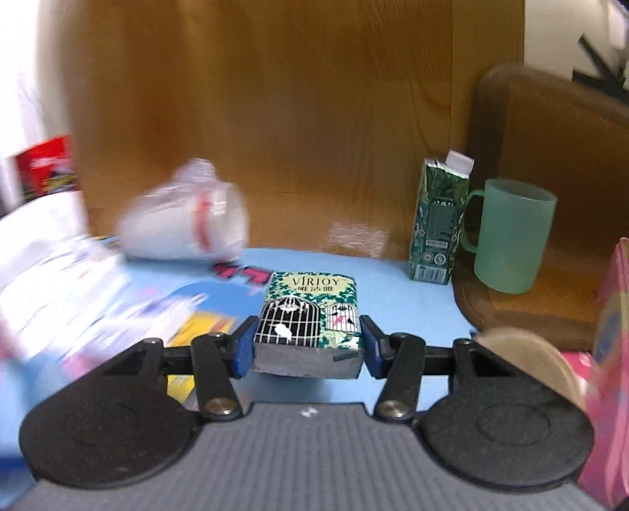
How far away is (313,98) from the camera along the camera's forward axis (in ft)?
0.951

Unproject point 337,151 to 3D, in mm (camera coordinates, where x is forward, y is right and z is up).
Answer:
(319, 35, 114)

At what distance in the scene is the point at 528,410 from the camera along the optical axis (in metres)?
0.044

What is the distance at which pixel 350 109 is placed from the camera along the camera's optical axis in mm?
287

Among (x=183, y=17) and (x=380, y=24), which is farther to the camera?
(x=183, y=17)

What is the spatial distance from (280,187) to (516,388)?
13.47 inches

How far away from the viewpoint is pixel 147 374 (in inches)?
2.61

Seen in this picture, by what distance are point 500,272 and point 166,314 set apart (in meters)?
0.305

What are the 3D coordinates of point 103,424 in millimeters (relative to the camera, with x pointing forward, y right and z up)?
(43, -43, -36)

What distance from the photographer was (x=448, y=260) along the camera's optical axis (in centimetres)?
26.9

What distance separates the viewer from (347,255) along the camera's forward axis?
331 millimetres

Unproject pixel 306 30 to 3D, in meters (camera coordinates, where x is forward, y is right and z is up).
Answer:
(0.244, 0.000, 0.232)

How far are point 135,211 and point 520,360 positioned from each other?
401 mm

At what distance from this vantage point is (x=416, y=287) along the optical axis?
27.7 cm

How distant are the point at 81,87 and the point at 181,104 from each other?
24.9cm

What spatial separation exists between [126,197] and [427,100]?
473mm

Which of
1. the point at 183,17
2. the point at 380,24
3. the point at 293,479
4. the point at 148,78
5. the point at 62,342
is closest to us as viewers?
the point at 293,479

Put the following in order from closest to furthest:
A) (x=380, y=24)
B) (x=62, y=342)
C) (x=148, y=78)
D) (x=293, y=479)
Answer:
1. (x=293, y=479)
2. (x=62, y=342)
3. (x=380, y=24)
4. (x=148, y=78)

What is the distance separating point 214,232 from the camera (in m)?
0.285

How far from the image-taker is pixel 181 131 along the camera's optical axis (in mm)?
356

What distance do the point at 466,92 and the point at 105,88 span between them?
51.2cm

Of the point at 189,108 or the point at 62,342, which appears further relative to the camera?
the point at 189,108

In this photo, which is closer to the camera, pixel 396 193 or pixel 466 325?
pixel 466 325
